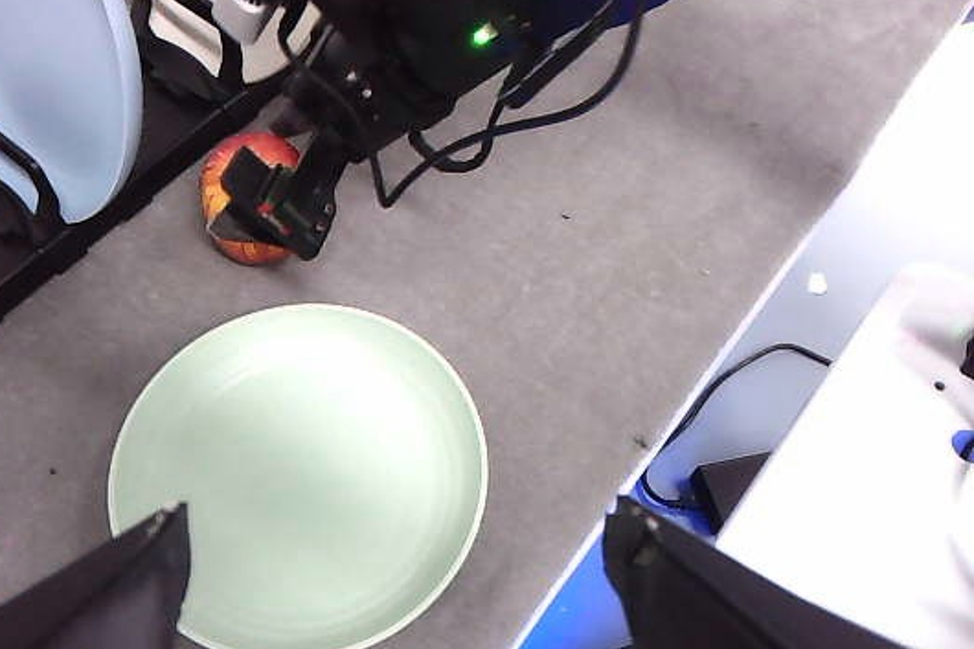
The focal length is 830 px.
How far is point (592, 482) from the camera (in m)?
0.462
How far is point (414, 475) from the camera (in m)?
0.462
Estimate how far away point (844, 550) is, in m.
0.438
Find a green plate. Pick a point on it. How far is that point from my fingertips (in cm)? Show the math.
Where the fingertips would meet: pixel (398, 526), depth: about 13.3 cm
Green plate: pixel (298, 480), depth: about 46.5 cm
Ahead = object depth - fingertip depth = 46.5 - 13.3 = 33.2 cm
Right of the fingertips: about -5.6 cm
Down from the fingertips: about 4.2 cm
Total distance = sqrt(ahead^2 + right^2 + down^2) = sqrt(33.2^2 + (-5.6)^2 + 4.2^2) = 33.9 cm
